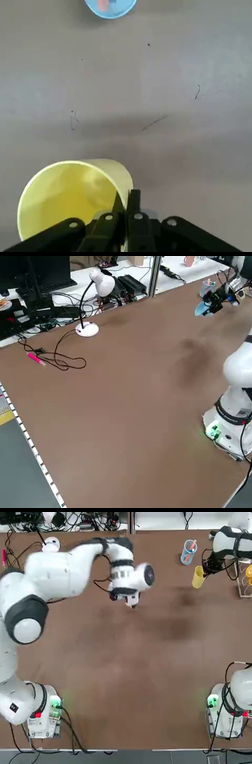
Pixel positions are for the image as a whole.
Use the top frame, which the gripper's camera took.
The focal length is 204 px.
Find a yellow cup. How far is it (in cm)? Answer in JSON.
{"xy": [73, 202], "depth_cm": 18.7}
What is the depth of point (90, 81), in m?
0.31
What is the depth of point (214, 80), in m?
0.28
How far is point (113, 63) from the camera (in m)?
0.30
